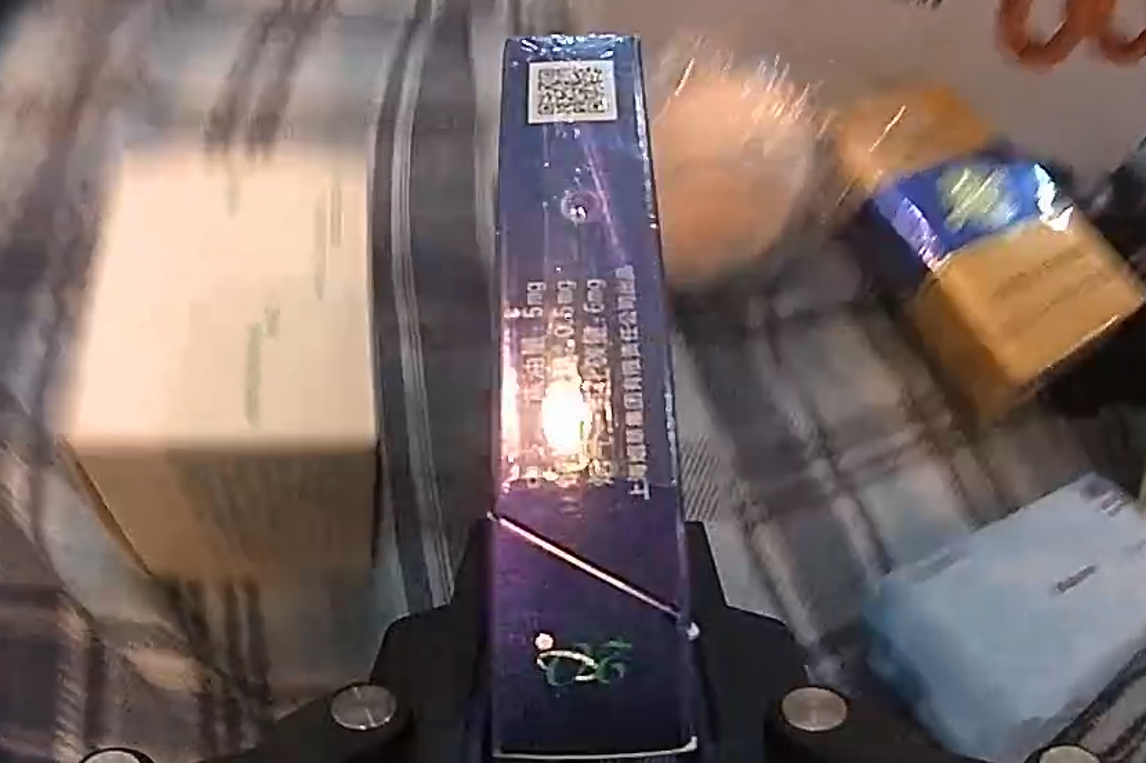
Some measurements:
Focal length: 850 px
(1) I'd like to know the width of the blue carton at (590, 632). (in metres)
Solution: It measures about 0.021 m.
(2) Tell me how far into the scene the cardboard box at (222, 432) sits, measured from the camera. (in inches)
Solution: 4.0 in.
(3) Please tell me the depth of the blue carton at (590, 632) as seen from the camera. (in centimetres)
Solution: Roughly 9.0 cm.
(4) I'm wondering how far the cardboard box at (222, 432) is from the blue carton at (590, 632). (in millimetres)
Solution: Best guess: 52 mm.
